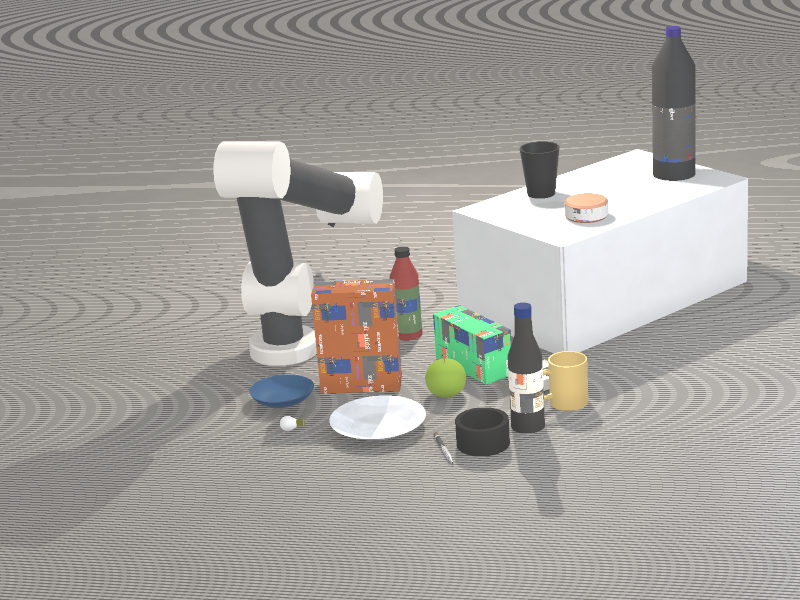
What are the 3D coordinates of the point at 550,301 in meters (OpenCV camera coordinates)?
(0.289, 0.003, 3.101)

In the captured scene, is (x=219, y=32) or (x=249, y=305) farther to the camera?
(x=219, y=32)

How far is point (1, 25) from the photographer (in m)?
6.396

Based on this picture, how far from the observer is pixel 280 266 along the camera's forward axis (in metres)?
3.109

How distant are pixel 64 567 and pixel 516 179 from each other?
1.956m

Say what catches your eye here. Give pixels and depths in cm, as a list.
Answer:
- bulb (291,423): 289.9 cm
- mug (567,380): 288.4 cm

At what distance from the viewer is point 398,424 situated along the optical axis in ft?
9.502

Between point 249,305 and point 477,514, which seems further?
point 249,305

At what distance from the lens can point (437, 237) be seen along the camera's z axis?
12.436ft

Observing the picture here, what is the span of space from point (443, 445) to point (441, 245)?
101.3 centimetres

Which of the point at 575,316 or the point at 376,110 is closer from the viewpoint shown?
the point at 575,316

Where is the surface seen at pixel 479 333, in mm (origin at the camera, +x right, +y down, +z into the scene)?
(149, 63, 3020)

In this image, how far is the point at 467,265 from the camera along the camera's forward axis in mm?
3280

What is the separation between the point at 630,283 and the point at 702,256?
0.683ft

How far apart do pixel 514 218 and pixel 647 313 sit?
330 millimetres

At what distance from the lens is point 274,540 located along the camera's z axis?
256.0 cm

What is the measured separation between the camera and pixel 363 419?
9.596 ft

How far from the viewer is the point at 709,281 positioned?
3.328 meters
